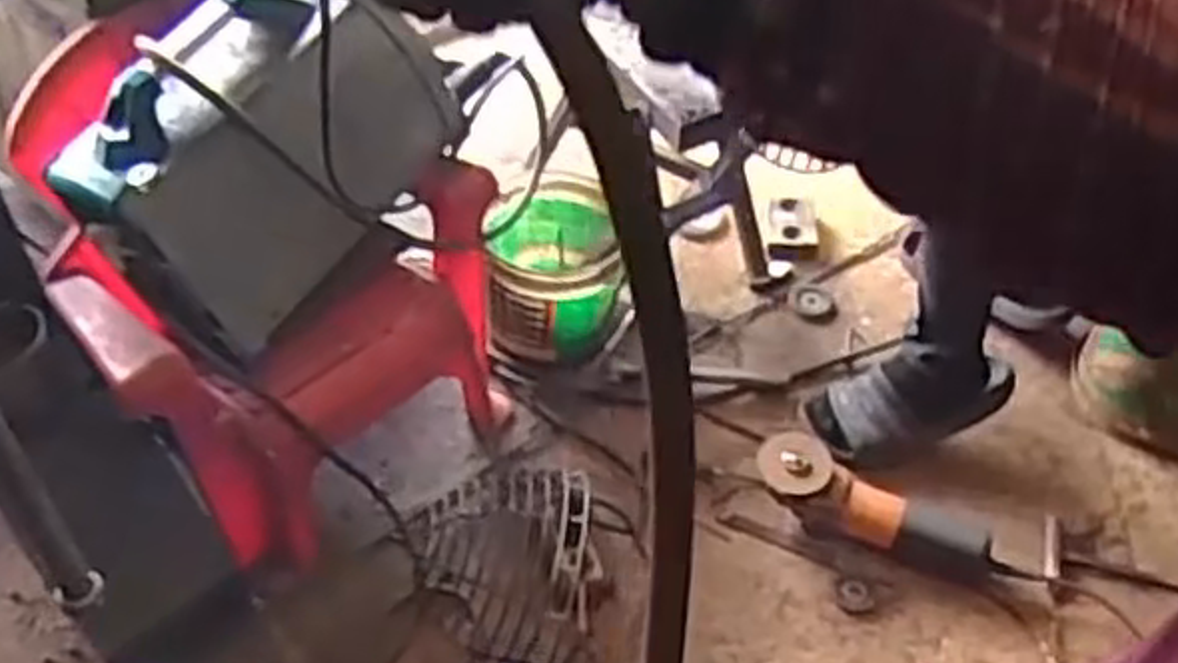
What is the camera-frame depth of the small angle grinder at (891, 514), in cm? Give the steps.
Edge pixels: (755, 457), (998, 573)
Actual span across the view ≈ 31.8 cm
Span in the image = √((998 - 755)² + (573 - 457)²) = 269 px
Focal length ≈ 1310 px
Distance from the camera = focal length · actual span / span in the image = 1310 · 31.8 / 269 = 154.9 cm
